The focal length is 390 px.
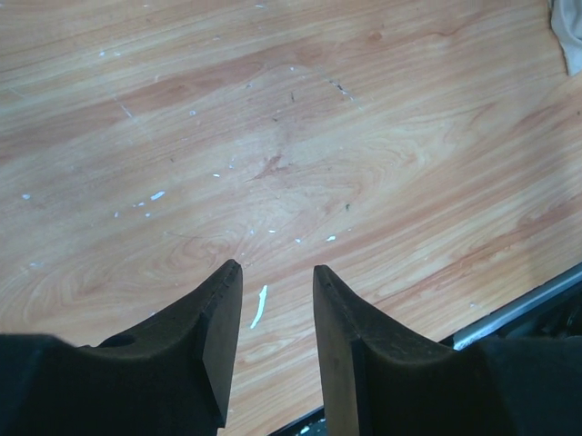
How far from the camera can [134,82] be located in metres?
0.22

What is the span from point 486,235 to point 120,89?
12.16 inches

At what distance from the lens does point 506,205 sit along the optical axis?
346 mm

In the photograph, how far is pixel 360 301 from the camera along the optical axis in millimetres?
107

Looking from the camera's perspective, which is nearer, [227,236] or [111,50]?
[111,50]

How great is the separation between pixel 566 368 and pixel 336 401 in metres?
0.07

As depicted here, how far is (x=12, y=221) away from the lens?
212mm

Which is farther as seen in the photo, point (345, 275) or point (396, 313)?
point (396, 313)

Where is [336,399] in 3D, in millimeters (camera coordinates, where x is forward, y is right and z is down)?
(89, 10, 41)

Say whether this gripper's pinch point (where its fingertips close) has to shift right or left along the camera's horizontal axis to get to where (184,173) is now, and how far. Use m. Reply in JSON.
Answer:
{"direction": "left", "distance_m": 0.060}

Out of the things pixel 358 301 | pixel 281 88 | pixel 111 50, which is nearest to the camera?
pixel 358 301

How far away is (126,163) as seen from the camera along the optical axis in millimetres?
227

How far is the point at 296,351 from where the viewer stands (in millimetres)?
302

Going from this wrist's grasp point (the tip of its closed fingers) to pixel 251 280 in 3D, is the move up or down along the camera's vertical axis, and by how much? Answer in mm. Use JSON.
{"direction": "down", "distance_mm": 24}

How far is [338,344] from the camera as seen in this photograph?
0.285ft

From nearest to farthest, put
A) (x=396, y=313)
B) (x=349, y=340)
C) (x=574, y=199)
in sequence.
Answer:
(x=349, y=340) < (x=396, y=313) < (x=574, y=199)

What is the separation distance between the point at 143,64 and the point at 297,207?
131mm

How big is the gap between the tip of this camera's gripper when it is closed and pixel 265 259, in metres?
0.13

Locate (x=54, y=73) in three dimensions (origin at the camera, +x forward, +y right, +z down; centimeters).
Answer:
(20.3, -12.6, -7.7)

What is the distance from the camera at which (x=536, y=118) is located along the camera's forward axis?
33.5 centimetres

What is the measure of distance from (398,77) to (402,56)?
0.046ft

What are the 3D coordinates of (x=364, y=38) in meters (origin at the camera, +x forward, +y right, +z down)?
(0.262, 0.048, -0.119)

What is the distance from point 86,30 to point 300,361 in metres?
0.26

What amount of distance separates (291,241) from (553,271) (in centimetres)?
28.3

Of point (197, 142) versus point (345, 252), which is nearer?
point (197, 142)

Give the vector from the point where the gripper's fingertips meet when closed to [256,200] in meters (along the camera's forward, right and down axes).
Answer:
(0.112, -0.017, -0.032)

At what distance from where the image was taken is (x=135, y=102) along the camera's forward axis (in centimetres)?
22.1
